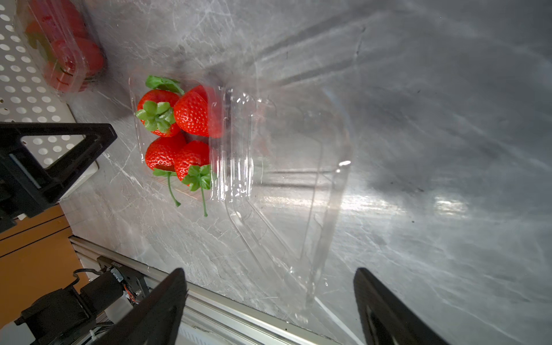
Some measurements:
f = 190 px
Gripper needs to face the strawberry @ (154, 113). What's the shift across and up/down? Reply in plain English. Needs 10.0 cm left and 5.4 cm up to point at the strawberry @ (154, 113).
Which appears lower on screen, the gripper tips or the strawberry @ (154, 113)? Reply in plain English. The gripper tips are lower in the photo.
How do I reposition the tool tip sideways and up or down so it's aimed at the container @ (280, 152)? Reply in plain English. The move is 0.7 cm right and 2.8 cm up.
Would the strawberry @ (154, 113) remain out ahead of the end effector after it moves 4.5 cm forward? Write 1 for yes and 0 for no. 1
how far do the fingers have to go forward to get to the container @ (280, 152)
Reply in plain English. Close to 8.4 cm.
